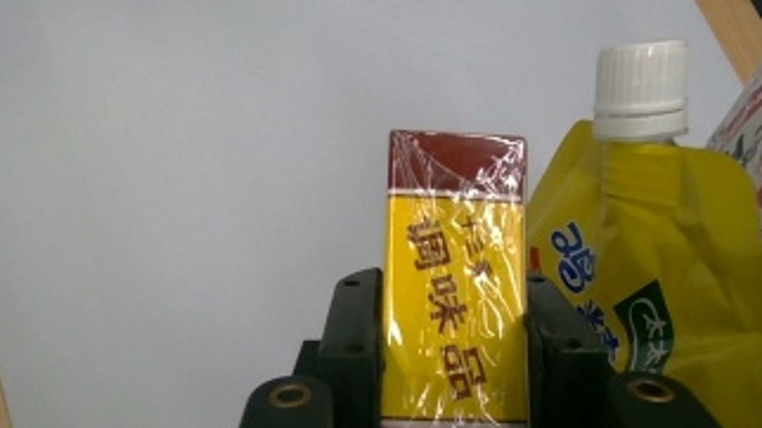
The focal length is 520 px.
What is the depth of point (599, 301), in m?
0.147
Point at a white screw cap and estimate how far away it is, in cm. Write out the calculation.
Pixel: (640, 112)
Opposite edges: (641, 43), (641, 140)
Size in pixels = 140 - 43 = 97 px
Physical size ~ 2.1 cm
Distance from the camera = focal length * physical size / size in pixels = 520 * 2.1 / 97 = 11.3 cm
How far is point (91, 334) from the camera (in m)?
0.267
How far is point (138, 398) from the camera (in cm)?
26.4
